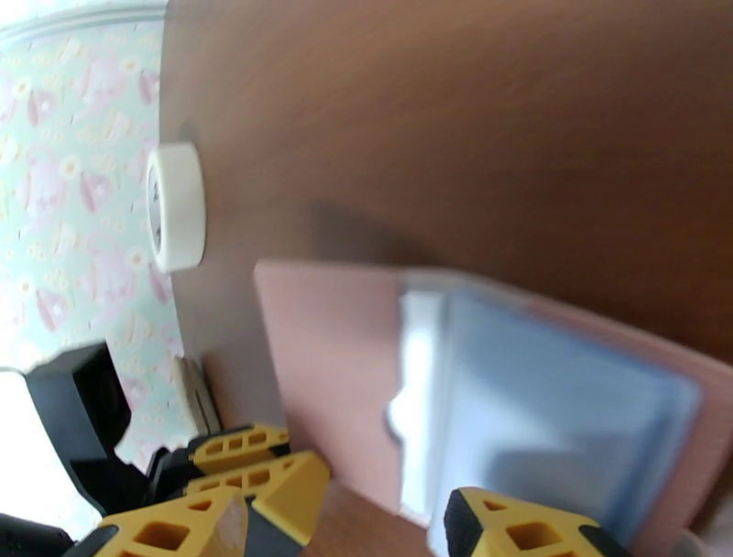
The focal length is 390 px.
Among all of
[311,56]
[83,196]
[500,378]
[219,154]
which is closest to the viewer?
[500,378]

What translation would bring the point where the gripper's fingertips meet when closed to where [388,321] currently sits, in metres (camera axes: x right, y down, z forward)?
(0.006, -0.044, 0.024)

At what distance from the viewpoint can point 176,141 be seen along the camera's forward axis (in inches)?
13.63

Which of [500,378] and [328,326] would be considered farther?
[328,326]

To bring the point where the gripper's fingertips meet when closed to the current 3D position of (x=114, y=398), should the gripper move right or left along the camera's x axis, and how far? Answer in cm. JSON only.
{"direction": "left", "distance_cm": 11.2}

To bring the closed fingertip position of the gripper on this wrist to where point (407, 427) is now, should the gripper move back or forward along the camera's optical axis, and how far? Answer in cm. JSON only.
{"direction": "forward", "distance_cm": 3.2}

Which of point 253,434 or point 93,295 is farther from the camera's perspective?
point 93,295

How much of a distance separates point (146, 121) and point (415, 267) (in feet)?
1.803

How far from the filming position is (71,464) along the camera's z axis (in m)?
0.118

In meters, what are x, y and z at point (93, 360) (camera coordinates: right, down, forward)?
(-0.112, 0.024, 0.131)

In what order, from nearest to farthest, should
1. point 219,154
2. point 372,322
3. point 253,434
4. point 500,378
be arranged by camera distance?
point 500,378 < point 372,322 < point 253,434 < point 219,154

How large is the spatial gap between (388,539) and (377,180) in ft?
0.563

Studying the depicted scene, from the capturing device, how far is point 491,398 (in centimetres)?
9.3

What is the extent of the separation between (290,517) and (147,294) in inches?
19.19

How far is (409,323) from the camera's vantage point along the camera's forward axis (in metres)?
0.109

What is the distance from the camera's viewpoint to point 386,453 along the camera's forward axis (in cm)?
13.3

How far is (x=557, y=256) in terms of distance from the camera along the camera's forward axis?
8.2 centimetres

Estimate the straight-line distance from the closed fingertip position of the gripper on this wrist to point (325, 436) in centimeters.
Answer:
6.4

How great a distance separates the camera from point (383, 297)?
112 millimetres

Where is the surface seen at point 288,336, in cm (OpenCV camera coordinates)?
(-2.7, 1.2, 14.3)

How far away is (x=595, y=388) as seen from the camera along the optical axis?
0.070m

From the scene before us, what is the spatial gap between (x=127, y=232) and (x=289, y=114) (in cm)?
44.7

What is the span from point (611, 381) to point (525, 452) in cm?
3.1

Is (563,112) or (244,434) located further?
(244,434)

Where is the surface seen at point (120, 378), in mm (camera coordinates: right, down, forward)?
(-370, 115, 500)

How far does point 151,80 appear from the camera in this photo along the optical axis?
44.7 centimetres

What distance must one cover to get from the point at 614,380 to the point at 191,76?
0.370 metres
